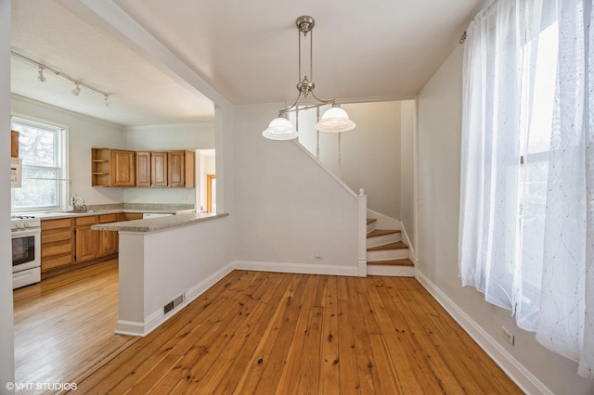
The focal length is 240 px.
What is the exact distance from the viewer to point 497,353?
174cm

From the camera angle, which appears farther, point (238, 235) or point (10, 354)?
point (238, 235)

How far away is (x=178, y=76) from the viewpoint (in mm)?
2549

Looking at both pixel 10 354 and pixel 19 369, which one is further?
pixel 19 369

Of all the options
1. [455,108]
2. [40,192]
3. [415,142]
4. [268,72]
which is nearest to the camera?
[455,108]

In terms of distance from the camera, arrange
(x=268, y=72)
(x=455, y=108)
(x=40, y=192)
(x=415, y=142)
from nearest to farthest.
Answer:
(x=455, y=108) → (x=268, y=72) → (x=415, y=142) → (x=40, y=192)

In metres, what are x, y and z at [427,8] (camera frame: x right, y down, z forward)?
(1.01, -1.46, 1.83)

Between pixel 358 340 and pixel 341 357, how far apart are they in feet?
0.91

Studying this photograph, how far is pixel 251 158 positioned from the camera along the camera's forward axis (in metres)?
3.87

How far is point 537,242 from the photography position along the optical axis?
1.32 m

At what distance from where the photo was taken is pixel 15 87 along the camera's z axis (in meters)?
3.37

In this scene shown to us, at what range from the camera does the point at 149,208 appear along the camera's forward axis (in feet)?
17.6

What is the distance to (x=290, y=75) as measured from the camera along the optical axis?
2867 mm

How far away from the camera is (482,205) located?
177 cm

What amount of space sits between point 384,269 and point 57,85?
17.9 ft

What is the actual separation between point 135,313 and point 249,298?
3.77 ft

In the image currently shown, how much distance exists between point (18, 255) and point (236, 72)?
3719 mm

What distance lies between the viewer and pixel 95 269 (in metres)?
4.00

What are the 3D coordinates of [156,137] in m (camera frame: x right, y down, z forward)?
(-3.20, -1.36, 5.36)

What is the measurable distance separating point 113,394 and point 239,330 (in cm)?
93

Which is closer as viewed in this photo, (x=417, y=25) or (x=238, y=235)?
(x=417, y=25)

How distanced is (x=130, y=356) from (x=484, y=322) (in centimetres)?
284

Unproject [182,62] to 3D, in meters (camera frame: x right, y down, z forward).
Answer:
(-1.26, -1.49, 2.60)
